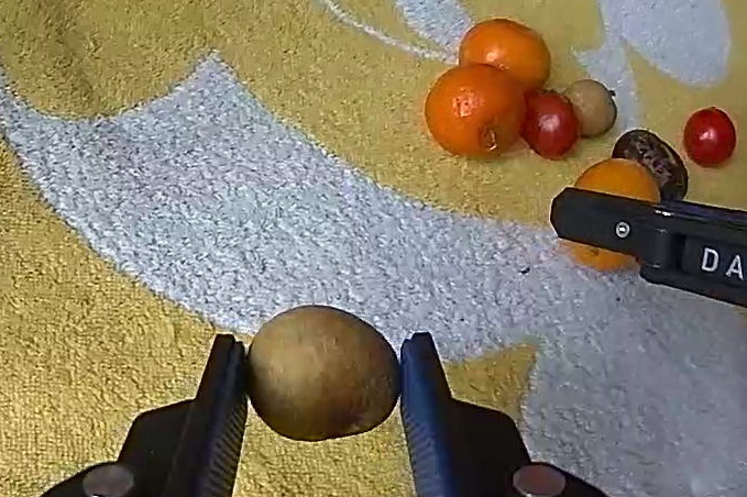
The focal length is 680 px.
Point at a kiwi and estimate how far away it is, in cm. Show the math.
Position in the image: (326, 371)
Opposite edges: (323, 307), (323, 439)
Size in the image = 439 - 307 = 132 px
Real size ≈ 2.5 cm
Distance = focal length · real size / size in the image = 680 · 2.5 / 132 = 12.9 cm
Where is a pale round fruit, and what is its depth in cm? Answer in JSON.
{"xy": [594, 108], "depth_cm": 29.1}
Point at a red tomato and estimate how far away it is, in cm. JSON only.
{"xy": [711, 137], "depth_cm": 30.8}
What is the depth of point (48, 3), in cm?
25.8
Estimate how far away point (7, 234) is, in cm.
20.9
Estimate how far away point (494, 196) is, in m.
0.274
